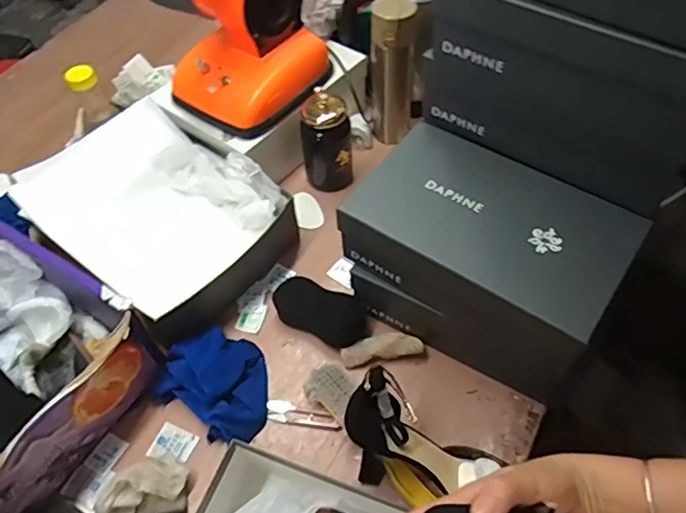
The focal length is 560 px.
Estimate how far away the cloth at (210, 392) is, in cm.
71.0
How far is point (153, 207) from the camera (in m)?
0.762
